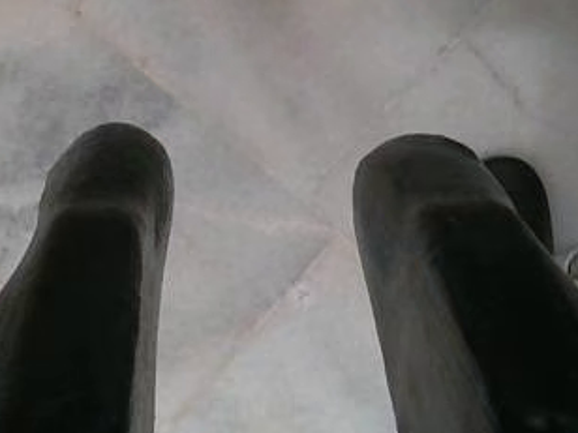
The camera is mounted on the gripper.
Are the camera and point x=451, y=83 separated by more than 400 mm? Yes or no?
yes
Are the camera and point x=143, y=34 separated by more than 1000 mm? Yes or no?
no
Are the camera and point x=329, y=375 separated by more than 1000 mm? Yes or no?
no
